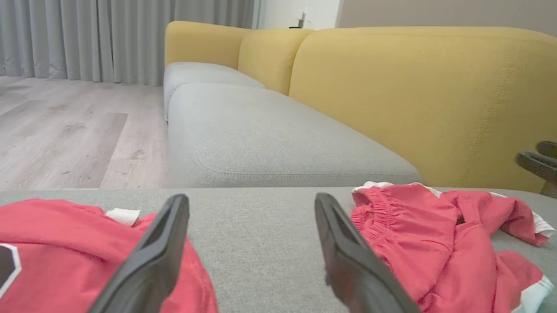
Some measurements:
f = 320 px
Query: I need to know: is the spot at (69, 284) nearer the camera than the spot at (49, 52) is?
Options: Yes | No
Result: Yes
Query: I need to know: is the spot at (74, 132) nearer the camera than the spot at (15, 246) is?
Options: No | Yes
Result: No
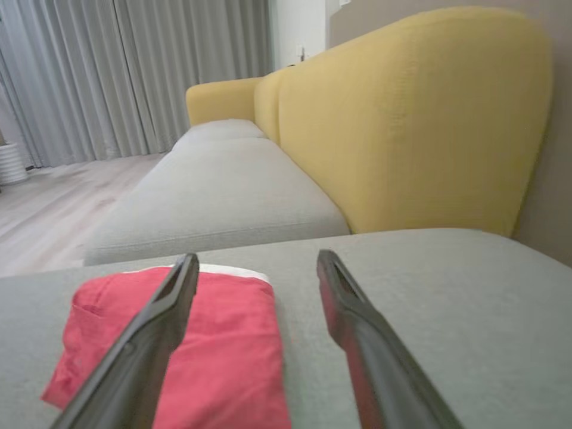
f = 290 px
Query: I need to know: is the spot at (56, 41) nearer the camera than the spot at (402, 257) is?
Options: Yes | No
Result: No
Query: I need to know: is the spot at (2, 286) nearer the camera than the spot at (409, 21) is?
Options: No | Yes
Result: Yes
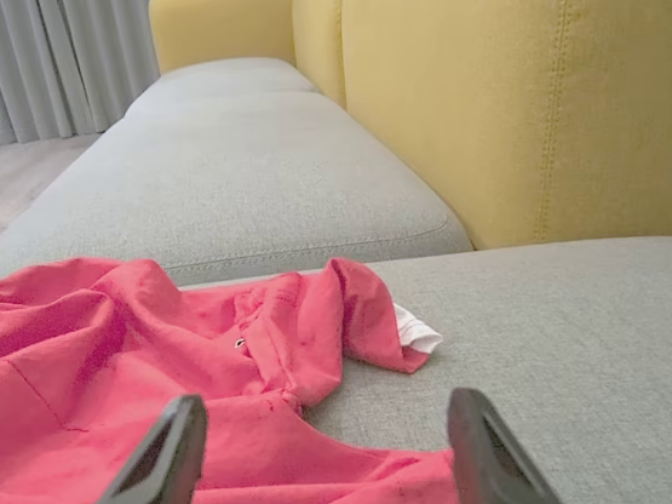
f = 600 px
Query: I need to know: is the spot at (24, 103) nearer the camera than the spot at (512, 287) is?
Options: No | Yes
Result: No
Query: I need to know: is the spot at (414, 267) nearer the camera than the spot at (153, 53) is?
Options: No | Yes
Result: Yes
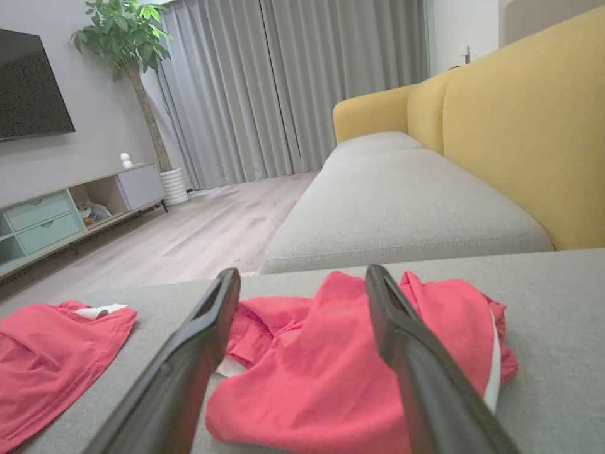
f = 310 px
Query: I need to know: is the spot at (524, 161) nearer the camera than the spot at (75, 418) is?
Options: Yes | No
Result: No
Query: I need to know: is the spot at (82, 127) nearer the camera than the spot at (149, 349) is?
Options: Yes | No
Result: No
